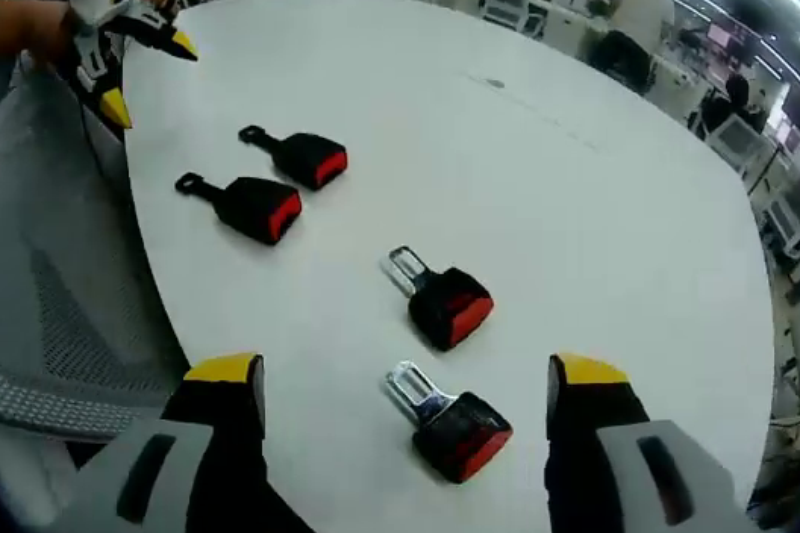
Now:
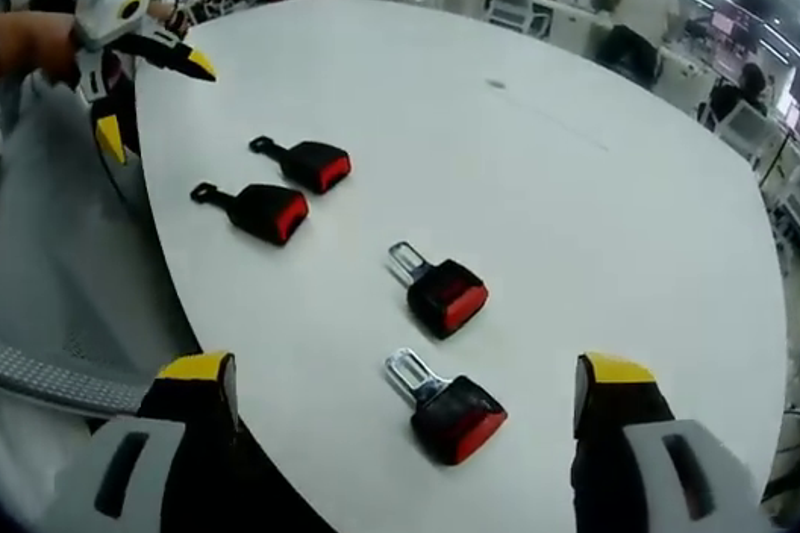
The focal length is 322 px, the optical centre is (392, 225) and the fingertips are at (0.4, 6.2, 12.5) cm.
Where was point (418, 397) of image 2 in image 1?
[422, 414]
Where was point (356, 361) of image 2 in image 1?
[354, 374]
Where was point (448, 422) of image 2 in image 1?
[453, 440]
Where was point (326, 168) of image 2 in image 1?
[322, 163]
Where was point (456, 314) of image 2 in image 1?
[462, 326]
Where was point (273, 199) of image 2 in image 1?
[265, 194]
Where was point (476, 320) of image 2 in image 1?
[480, 332]
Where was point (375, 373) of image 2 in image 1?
[375, 387]
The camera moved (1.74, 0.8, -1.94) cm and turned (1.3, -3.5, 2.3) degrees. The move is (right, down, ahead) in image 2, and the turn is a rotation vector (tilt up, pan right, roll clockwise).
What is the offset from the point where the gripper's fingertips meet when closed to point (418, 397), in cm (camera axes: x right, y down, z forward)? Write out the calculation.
Match in image 1: (422, 414)
Lens distortion: noticeable, but triangulation still works here
Corrected for the turn = (422, 414) rotated by (-1.3, 3.5, -2.3) degrees = (450, 424)
Shift in x = 450 - 418 = 32 px
Pixels from centre = 450 - 392 = 58 px
Depth = (focal length * move right - pixels from centre * move ahead) / shift = (322 * 1.74 - 58 * (-1.94)) / 32 = (560.28 - (-112.52)) / 32 = 672.8 / 32 = 21.0 cm
Right of the camera ≈ 1.9 cm
Down from the camera ≈ 12.6 cm
Offset = (right, down, depth) - fingertips = (1.9, 12.6, 21.0) - (0.4, 6.2, 12.5) = (1.5, 6.4, 8.5) cm
If I closed now, would that point be between the fingertips? no
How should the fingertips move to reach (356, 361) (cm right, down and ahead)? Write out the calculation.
Match in image 1: (354, 374)
Lens distortion: small
Corrected for the turn = (354, 374) rotated by (-1.3, 3.5, -2.3) degrees = (380, 383)
Shift in x = 380 - 356 = 24 px
Pixels from centre = 380 - 392 = -12 px
Depth = (focal length * move right - pixels from centre * move ahead) / shift = (322 * 1.74 - (-12) * (-1.94)) / 24 = (560.28 - 23.28) / 24 = 537 / 24 = 22.4 cm
Right of the camera ≈ -2.7 cm
Down from the camera ≈ 10.2 cm
Offset = (right, down, depth) - fingertips = (-2.7, 10.2, 22.4) - (0.4, 6.2, 12.5) = (-3.1, 4.0, 9.9) cm
If I closed now, would that point be between the fingertips? no
